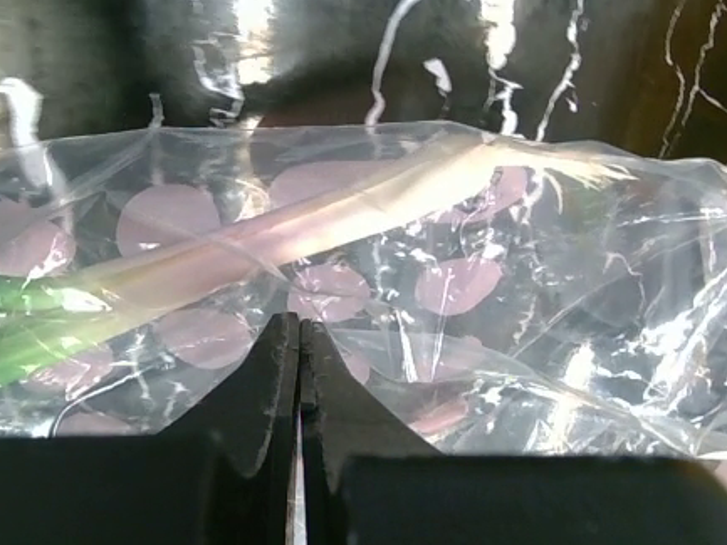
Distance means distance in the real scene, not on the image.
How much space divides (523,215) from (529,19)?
0.209 feet

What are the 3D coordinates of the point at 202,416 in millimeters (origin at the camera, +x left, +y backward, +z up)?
(21, -86, -19)

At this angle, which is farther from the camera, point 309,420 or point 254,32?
point 254,32

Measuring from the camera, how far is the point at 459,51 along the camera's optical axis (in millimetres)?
181

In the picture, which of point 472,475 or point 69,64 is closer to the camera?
point 472,475

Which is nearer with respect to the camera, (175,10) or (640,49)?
(175,10)

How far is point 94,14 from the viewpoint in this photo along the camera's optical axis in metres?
0.14

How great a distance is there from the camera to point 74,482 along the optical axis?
0.03 meters

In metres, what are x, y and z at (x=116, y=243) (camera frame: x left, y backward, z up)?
(0.066, -0.171, 0.008)

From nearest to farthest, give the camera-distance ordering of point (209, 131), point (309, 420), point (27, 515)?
point (27, 515) → point (309, 420) → point (209, 131)

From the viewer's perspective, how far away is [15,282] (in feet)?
0.54

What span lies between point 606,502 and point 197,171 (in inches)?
6.08

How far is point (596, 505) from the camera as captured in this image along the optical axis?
34 mm

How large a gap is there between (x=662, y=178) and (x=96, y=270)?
0.18 metres

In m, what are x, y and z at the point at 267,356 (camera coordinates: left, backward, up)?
(0.017, -0.112, -0.014)

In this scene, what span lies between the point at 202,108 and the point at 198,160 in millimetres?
14

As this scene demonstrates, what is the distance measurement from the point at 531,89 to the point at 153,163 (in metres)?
0.11

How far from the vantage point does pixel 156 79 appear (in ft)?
0.51

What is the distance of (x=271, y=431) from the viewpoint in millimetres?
81

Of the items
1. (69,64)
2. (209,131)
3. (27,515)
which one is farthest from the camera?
(209,131)

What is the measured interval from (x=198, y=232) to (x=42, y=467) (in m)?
0.15

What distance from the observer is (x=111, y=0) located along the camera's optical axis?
143mm

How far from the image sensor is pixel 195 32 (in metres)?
0.15
